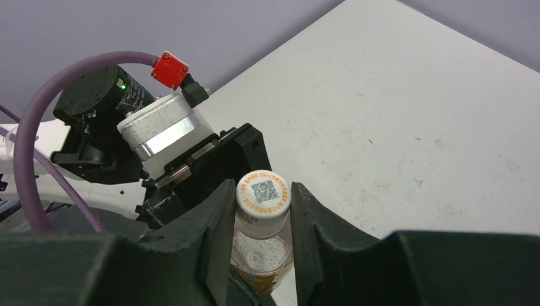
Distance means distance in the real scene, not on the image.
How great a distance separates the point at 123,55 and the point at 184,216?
0.12 m

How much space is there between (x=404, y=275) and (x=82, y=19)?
64.9 cm

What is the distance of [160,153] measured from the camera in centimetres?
16.4

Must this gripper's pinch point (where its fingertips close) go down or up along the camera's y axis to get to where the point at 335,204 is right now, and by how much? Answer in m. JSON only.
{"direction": "down", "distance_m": 0.085}

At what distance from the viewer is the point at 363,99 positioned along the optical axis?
2.110 ft

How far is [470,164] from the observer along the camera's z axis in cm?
51.6

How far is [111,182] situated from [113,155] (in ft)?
0.15

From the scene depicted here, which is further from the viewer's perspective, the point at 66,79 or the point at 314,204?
the point at 66,79

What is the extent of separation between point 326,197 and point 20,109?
64.3 centimetres

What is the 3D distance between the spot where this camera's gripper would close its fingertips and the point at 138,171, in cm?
21.1

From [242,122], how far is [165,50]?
0.24m

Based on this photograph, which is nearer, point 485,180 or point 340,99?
point 485,180

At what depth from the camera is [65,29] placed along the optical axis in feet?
1.65

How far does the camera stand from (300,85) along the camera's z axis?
71.1 centimetres

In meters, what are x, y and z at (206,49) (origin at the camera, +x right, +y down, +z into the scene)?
(-0.155, -0.260, 0.695)

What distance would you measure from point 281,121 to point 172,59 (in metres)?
0.51

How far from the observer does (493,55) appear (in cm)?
60.5

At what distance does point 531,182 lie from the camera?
47.7 centimetres

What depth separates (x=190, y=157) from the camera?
21.3 cm

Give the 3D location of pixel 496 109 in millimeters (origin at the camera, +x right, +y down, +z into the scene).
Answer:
(460, -86, 550)

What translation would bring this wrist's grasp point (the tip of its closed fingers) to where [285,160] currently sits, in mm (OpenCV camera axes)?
(43, 1, 474)

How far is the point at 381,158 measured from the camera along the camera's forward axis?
0.57 meters

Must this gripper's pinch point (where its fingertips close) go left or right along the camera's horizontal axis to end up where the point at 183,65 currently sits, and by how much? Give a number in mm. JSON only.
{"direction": "left", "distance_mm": 51}

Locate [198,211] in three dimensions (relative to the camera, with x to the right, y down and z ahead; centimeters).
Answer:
(-2.5, 2.1, 9.9)

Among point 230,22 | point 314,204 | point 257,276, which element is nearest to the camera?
point 314,204

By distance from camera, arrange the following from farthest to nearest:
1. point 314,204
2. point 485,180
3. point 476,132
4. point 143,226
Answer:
point 143,226 > point 476,132 > point 485,180 > point 314,204

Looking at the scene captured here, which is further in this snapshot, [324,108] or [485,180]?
[324,108]
